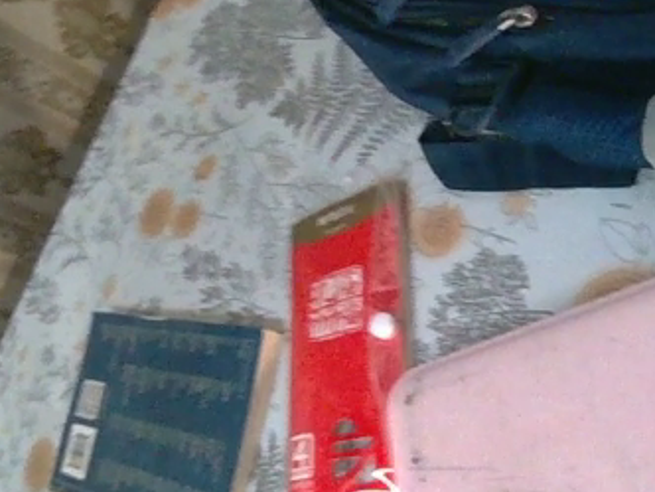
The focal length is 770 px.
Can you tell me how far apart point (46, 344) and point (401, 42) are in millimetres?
392

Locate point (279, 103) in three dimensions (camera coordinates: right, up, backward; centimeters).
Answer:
(-3.2, 9.4, -51.4)

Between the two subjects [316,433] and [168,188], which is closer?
[316,433]

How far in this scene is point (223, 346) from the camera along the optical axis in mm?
448

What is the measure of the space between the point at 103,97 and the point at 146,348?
0.34 m

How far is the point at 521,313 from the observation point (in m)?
0.34

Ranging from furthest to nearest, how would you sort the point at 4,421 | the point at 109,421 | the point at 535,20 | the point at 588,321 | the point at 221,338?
the point at 4,421 → the point at 109,421 → the point at 221,338 → the point at 535,20 → the point at 588,321

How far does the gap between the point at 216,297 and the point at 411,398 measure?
0.644 ft

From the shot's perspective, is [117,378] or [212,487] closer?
[212,487]

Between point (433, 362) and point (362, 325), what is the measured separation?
0.06 m

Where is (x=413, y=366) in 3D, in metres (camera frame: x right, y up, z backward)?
(0.041, -0.058, -0.367)

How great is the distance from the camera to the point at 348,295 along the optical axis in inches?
15.85

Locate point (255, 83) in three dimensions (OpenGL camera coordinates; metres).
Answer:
(-0.050, 0.112, -0.542)

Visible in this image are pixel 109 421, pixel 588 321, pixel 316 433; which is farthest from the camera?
pixel 109 421

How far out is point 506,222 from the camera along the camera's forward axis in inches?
14.35

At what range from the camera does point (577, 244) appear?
1.101 feet

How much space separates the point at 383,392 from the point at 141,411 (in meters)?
0.19

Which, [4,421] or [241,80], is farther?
[4,421]

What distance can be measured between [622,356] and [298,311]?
0.641ft

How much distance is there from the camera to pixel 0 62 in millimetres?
686

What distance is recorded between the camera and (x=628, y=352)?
0.898 feet

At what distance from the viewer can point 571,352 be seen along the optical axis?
288 millimetres

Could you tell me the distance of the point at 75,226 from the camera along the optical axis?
647mm
